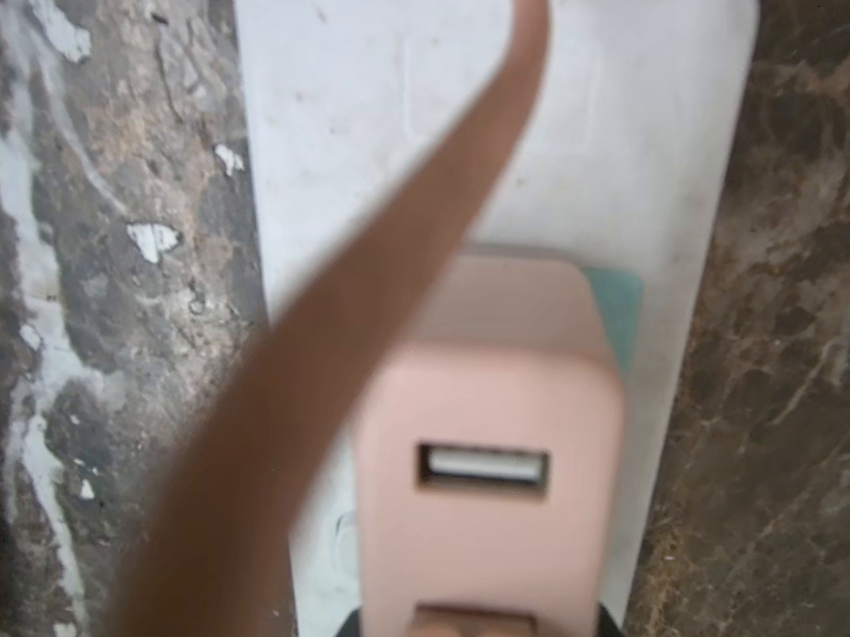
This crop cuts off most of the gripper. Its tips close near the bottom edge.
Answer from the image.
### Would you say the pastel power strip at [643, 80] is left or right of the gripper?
right

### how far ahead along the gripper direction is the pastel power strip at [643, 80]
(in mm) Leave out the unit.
24

